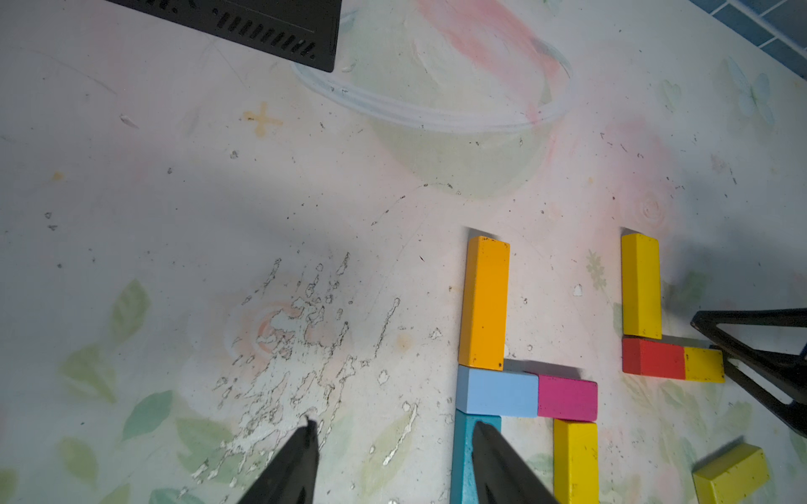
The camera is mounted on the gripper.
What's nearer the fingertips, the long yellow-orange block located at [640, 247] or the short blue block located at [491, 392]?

The short blue block

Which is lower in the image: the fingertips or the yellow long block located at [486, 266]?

The fingertips

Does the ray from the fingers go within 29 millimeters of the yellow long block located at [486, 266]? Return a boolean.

False

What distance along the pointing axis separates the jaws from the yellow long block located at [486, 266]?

~122 millimeters

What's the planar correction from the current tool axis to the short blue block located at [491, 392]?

Right: 66 millimeters; down: 77 millimeters

